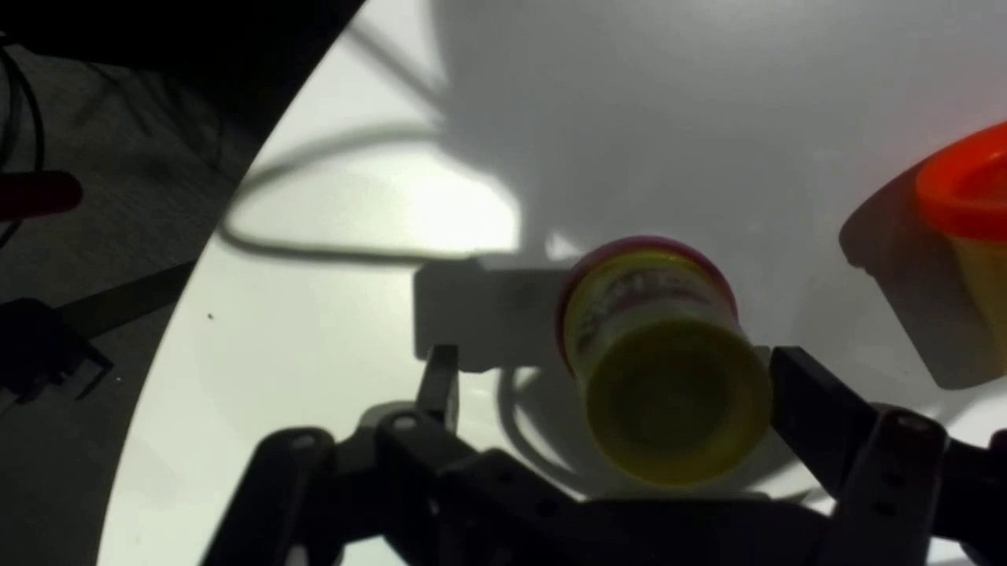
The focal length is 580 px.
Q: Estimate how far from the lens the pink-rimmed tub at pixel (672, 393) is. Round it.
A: 12 cm
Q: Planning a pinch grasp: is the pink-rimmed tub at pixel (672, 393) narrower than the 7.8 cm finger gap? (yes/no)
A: yes
